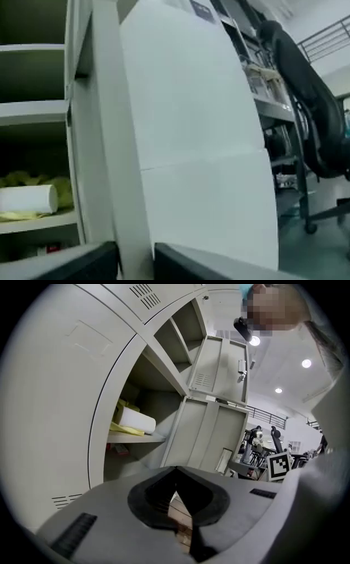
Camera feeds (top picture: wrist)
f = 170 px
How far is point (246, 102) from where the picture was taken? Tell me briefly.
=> Maybe 57.9 centimetres.
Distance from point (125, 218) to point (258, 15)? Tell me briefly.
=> ~564.3 centimetres
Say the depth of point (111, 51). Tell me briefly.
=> 11.3 centimetres or so.
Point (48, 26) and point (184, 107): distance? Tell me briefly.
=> Estimated: 61.7 centimetres.
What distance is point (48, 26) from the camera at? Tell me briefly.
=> Approximately 48.5 centimetres.
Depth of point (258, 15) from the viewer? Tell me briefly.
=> Depth: 400.7 centimetres.
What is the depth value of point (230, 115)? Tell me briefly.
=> It's roughly 50.0 centimetres from the lens.
